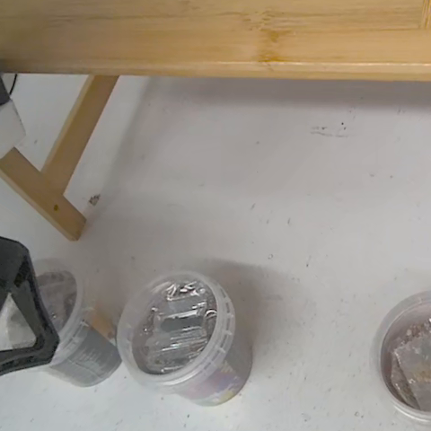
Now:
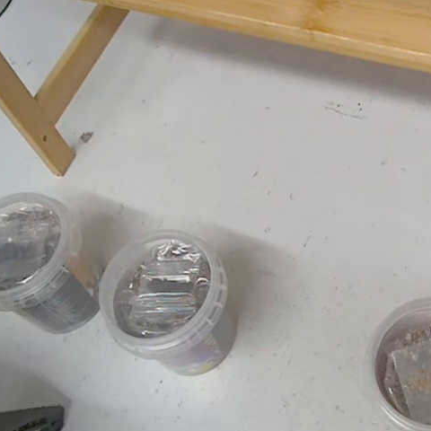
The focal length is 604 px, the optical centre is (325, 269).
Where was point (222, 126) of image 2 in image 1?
[216, 166]
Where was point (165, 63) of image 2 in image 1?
[158, 118]
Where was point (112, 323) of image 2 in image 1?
[134, 367]
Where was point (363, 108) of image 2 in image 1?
[346, 125]
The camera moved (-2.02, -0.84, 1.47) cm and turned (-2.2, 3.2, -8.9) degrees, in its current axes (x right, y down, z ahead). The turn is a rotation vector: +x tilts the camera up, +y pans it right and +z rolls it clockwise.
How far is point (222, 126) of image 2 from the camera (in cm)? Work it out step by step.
Same point in image 1: (216, 166)
Lens distortion: small, but non-square pixels can throw off triangulation
Depth ≈ 45.3 cm
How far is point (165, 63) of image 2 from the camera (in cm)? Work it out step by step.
Same point in image 1: (158, 118)
Lens distortion: small, but non-square pixels can throw off triangulation
Depth ≈ 48.7 cm
